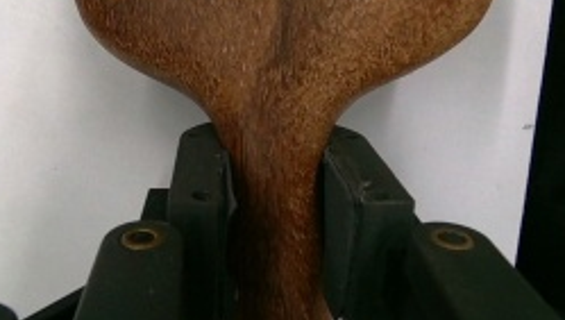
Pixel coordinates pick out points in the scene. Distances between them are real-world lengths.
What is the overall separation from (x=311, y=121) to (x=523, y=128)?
65 millimetres

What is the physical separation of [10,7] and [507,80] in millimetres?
129

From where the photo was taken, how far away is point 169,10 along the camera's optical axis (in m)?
0.08

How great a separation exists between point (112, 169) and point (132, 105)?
0.66 inches

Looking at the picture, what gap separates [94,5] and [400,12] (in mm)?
52

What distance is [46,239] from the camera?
4.48 inches

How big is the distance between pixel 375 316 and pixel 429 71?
68mm

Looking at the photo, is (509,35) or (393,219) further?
(509,35)

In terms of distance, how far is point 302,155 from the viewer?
86 millimetres

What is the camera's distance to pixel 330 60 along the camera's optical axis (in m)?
0.08

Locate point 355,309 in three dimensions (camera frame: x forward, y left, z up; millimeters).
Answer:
(80, -11, -24)

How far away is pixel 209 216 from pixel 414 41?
0.144 ft

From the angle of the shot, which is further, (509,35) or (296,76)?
(509,35)

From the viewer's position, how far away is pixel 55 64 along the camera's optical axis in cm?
12.3

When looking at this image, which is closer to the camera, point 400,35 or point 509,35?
point 400,35

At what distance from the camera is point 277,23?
0.269 ft

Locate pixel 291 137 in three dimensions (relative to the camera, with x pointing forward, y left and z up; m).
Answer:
(0.085, -0.001, 0.004)

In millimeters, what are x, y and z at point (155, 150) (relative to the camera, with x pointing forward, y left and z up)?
(119, 31, 2)

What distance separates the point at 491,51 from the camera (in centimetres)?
12.7

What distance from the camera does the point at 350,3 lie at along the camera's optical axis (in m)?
0.08

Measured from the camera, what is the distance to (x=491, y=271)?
67mm
